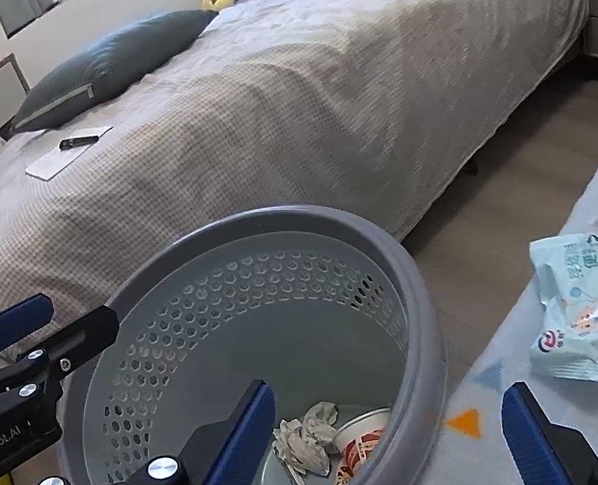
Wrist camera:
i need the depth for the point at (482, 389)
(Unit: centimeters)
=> The depth is 18.1 centimetres.
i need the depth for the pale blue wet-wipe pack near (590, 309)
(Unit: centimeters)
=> The depth is 16.0 centimetres.
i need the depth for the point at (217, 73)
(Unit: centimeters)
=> The depth is 52.6 centimetres.
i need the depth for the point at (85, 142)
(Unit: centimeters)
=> The depth is 52.8 centimetres.
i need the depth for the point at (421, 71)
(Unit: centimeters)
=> The depth is 67.0 centimetres.
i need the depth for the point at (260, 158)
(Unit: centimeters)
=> The depth is 54.3 centimetres.
